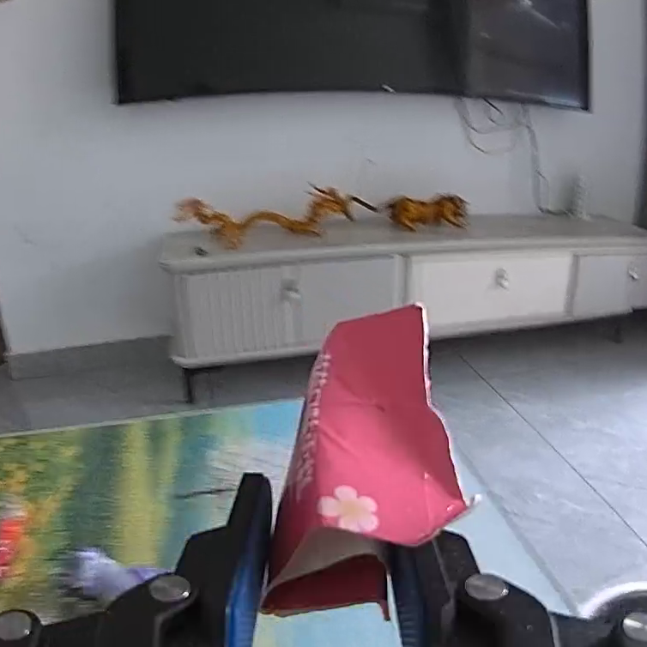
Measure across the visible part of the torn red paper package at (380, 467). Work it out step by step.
Real span ≈ 3.5 cm
Opposite edges: (295, 448), (460, 485)
Span in pixels = √((460 - 295)² + (485 - 448)²) = 169 px
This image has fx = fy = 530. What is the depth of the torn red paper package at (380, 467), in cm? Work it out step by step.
Depth = focal length × real span / span in pixels = 530 × 3.5 / 169 = 11.0 cm
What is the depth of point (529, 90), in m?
1.524
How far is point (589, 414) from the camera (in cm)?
134.7
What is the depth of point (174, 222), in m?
1.482
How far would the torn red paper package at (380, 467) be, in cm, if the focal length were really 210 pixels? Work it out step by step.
Depth = focal length × real span / span in pixels = 210 × 3.5 / 169 = 4.3 cm
